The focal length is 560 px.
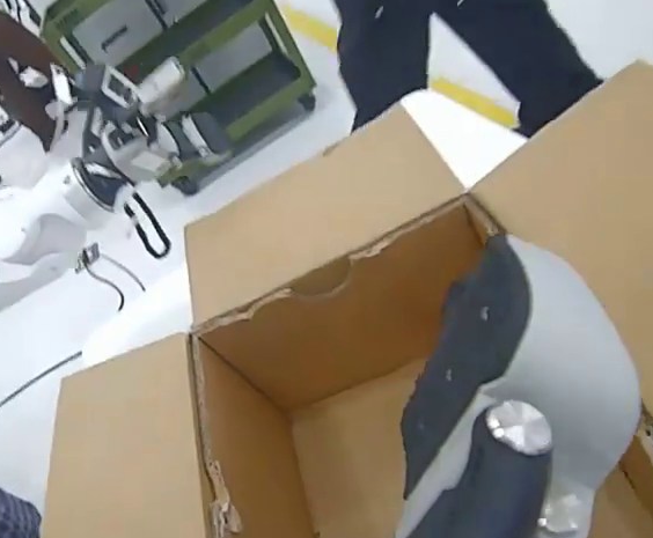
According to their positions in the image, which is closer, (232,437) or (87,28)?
(232,437)

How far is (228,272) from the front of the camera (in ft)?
1.49

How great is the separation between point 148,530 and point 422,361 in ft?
0.90

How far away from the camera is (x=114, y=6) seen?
167.9cm

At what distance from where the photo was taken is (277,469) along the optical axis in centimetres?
45.0

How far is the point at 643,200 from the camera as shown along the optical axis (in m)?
0.31

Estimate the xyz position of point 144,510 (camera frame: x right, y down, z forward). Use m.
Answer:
(-0.117, 0.157, 0.345)

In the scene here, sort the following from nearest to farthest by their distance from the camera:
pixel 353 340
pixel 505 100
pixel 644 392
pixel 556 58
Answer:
pixel 644 392, pixel 353 340, pixel 556 58, pixel 505 100

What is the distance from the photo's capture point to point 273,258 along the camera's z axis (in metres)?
0.44

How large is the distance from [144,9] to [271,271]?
1642 mm

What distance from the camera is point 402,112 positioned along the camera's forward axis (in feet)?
1.55

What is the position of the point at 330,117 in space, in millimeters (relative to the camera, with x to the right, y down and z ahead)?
(2, -500, 1868)

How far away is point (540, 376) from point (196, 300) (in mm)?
394

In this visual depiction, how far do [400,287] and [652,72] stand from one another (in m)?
0.21

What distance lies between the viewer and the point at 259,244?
45.5 cm

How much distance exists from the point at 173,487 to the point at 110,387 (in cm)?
11.1

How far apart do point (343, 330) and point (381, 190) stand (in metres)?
0.12

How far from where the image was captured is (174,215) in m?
1.87

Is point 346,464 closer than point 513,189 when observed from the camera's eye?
No

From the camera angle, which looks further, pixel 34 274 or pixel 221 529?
pixel 34 274

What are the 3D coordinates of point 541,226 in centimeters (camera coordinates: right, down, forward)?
(11.8, -2.4, 34.2)

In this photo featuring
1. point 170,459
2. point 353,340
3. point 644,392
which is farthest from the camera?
point 353,340

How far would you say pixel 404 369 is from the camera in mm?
515
